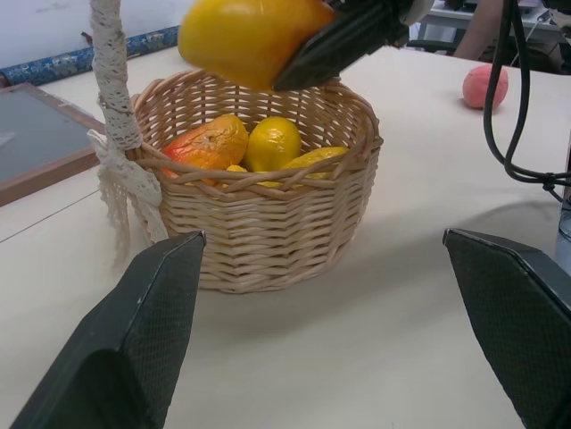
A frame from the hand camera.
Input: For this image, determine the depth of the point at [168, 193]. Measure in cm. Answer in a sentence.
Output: The point at [168, 193] lies at roughly 20.2 cm from the camera.
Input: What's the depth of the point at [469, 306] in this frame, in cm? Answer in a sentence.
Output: Along the camera's viewing axis, the point at [469, 306] is 8.9 cm out.
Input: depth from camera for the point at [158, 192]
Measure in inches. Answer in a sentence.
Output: The depth of the point at [158, 192] is 7.9 in.
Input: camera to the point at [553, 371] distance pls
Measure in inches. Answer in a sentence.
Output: The camera sees the point at [553, 371] at a depth of 2.4 in.
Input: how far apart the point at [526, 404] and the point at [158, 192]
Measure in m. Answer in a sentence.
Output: The distance from the point at [526, 404] to the point at [158, 192] is 0.185 m.
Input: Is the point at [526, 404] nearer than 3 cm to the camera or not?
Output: No.
